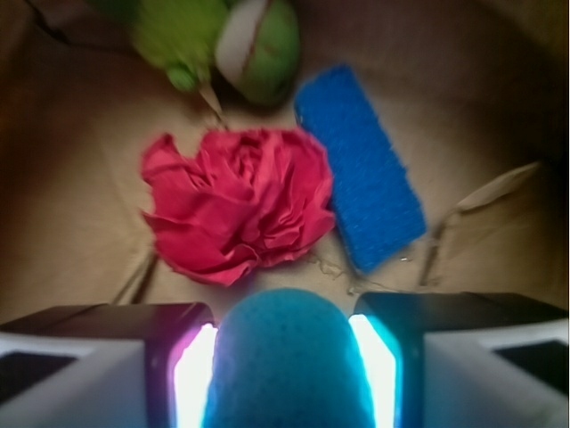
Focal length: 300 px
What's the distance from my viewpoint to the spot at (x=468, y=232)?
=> 0.11 metres
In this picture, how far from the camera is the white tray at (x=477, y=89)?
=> Not in view
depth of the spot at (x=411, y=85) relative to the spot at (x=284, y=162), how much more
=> 0.04 metres
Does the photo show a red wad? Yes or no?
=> Yes
